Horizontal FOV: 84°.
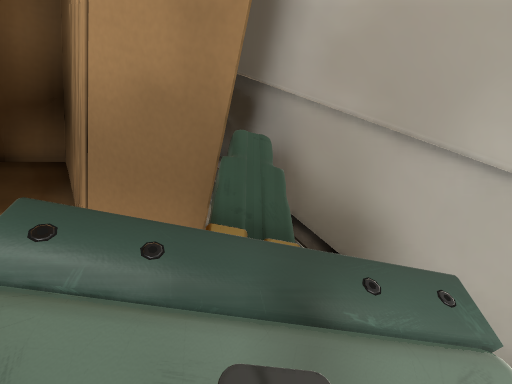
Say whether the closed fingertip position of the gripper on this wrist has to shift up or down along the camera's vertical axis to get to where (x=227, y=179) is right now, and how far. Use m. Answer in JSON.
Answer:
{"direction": "down", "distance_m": 0.018}

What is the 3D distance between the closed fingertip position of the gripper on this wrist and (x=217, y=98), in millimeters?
48

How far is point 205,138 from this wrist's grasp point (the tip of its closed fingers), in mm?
49

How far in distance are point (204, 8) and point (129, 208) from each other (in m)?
0.162

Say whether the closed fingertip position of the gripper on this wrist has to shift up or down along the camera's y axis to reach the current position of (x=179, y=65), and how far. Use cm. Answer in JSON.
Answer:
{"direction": "up", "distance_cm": 5.8}

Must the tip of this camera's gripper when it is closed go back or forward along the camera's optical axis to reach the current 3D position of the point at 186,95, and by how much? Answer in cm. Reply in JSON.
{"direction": "forward", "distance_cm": 3.4}

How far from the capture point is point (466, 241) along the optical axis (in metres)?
0.141

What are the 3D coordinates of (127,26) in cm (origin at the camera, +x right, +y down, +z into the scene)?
(-8.6, -11.0, 18.9)

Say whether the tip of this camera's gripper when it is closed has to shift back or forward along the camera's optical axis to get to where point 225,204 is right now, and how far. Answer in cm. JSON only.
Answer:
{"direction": "back", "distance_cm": 5.6}

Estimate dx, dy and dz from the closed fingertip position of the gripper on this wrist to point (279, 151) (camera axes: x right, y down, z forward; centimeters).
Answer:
(2.5, -1.2, 9.7)

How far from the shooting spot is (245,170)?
11.4 centimetres

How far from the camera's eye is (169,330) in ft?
0.152

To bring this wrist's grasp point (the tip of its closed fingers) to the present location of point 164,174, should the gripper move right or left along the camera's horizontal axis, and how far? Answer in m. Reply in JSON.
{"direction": "left", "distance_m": 0.065}

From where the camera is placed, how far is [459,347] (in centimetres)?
6.1

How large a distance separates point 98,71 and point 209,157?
11.0 cm

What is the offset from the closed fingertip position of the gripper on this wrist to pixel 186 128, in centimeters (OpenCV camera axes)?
(-4.3, -2.0, 4.2)

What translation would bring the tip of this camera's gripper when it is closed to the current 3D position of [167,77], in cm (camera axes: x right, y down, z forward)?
(-5.5, -5.3, 3.6)

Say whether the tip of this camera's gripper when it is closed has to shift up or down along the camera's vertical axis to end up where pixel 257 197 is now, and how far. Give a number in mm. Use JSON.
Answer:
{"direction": "down", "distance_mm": 25}

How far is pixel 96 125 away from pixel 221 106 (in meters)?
0.118

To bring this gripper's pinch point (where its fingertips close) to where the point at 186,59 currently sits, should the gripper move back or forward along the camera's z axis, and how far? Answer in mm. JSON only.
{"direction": "forward", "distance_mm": 27}
